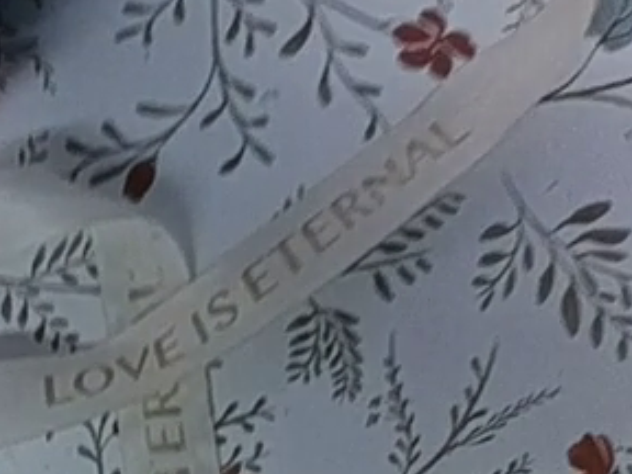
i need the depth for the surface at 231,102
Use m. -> 0.181
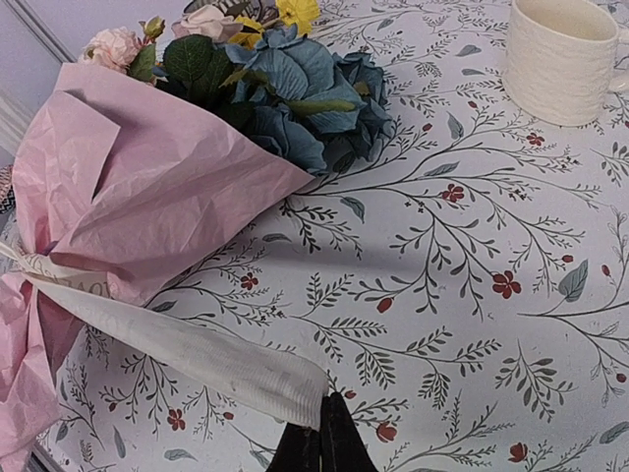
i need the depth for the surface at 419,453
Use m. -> 0.157
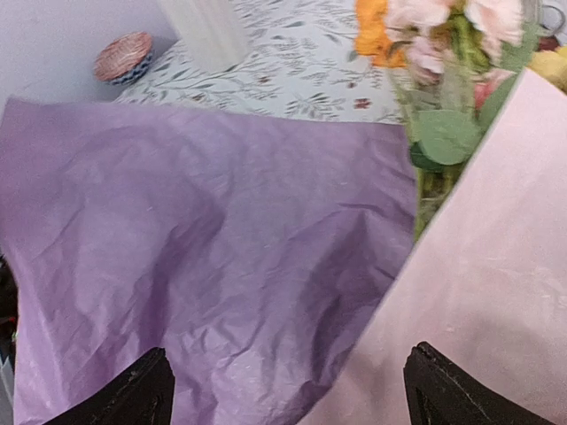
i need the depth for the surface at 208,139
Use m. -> 0.214
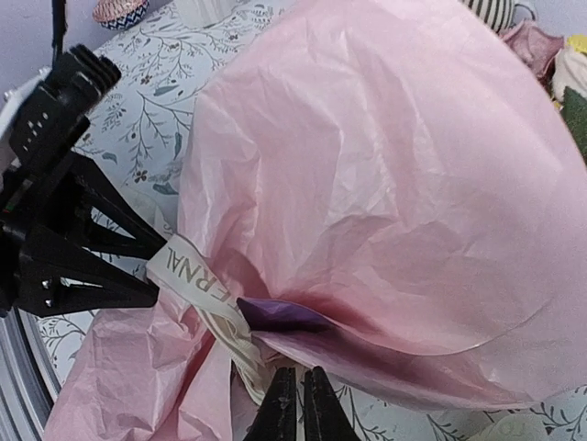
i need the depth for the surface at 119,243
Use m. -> 0.183
